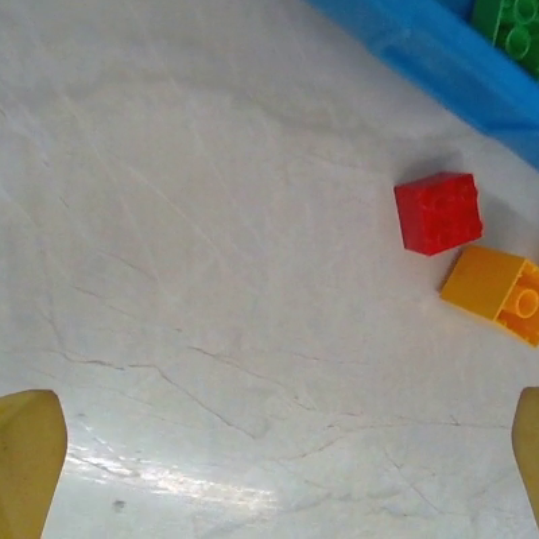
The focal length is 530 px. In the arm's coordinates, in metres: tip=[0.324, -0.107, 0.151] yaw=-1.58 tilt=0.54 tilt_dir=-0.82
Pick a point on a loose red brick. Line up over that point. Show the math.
Loose red brick: pixel (439, 212)
Spot straight below the gripper: (153, 278)
Offset right in the picture ~ 0.122 m
Offset up in the picture ~ 0.024 m
Picture right, in the arm's axes = (cos(yaw), sin(yaw)) = (cos(-1.58), sin(-1.58)) = (-0.009, -1.000)
Picture up, in the arm's axes = (-sin(yaw), cos(yaw)) = (1.000, -0.009)
Move = offset right * picture right + offset up * picture up = 0.122 * (-0.009, -1.000) + 0.024 * (1.000, -0.009) = (0.023, -0.122) m
New position = tip + move = (0.324, -0.107) + (0.023, -0.122) = (0.347, -0.229) m
Length of the move = sqrt(0.023**2 + (-0.122)**2) = 0.124 m
Lined up before moving (within 0.02 m)? 0.124 >= 0.02, so no
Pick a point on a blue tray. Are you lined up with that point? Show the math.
Blue tray: pixel (466, 74)
Spot straight below the gripper: (153, 278)
Offset right in the picture ~ 0.105 m
Offset up in the picture ~ 0.078 m
Picture right, in the arm's axes = (cos(yaw), sin(yaw)) = (cos(-1.58), sin(-1.58)) = (-0.009, -1.000)
Picture up, in the arm's axes = (-sin(yaw), cos(yaw)) = (1.000, -0.009)
Move = offset right * picture right + offset up * picture up = 0.105 * (-0.009, -1.000) + 0.078 * (1.000, -0.009) = (0.077, -0.106) m
New position = tip + move = (0.324, -0.107) + (0.077, -0.106) = (0.401, -0.213) m
Length of the move = sqrt(0.077**2 + (-0.106)**2) = 0.131 m
Lined up (within 0.02 m)? 0.131 >= 0.02, so no
